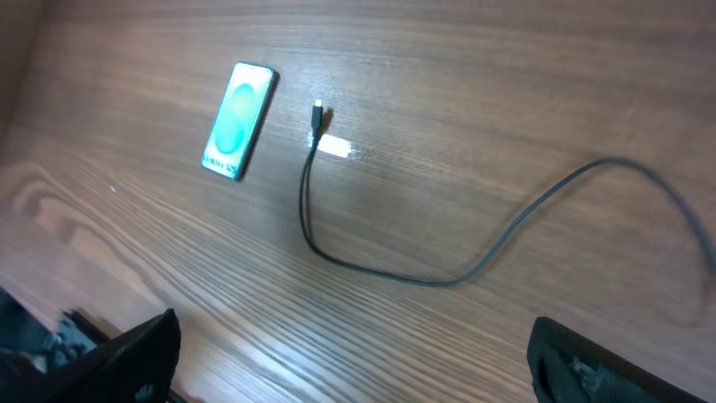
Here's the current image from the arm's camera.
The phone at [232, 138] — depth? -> 45 cm.
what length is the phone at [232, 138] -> 14 cm.
